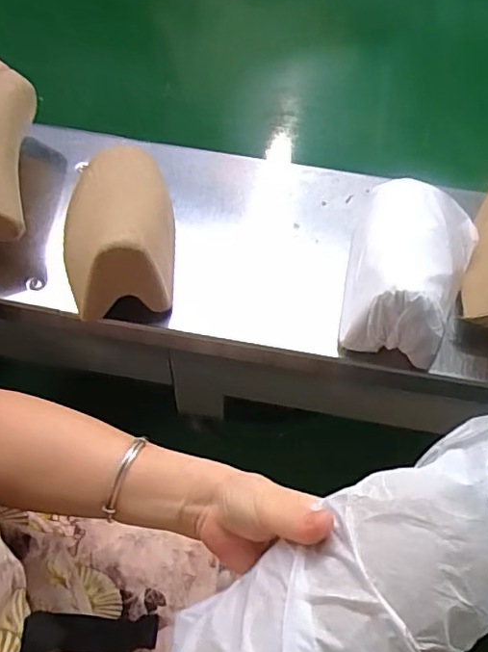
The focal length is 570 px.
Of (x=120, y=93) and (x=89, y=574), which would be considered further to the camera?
(x=120, y=93)

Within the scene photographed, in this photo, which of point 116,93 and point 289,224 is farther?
point 116,93

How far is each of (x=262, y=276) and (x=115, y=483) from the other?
1.008ft

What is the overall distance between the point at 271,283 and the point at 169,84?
0.75 m

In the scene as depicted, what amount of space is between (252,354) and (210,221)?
168 millimetres

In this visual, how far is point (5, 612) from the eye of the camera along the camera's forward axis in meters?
0.35

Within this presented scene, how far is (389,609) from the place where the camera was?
284 mm

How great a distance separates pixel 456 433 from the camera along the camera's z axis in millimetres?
321

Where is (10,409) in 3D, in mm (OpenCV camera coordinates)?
(-176, 63, 429)

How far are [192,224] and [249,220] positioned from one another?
64mm

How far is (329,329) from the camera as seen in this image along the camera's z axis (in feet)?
2.10

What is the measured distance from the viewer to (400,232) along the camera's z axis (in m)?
0.55

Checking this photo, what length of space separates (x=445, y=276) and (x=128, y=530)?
397 mm

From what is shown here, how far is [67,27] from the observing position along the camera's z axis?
1.16 metres

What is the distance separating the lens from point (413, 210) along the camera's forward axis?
563 mm

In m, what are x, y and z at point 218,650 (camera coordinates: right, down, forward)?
(-0.013, 0.174, 0.303)

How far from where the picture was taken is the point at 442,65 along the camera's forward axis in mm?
817

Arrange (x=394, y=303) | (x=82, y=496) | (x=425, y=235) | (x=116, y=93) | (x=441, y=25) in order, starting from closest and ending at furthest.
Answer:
(x=82, y=496), (x=394, y=303), (x=425, y=235), (x=441, y=25), (x=116, y=93)

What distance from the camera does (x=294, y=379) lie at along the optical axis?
0.94m

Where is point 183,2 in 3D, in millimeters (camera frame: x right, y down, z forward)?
(-112, -596, 1079)

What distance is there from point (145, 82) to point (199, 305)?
2.493ft

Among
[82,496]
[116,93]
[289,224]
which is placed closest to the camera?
[82,496]

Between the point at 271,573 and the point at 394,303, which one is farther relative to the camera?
the point at 394,303
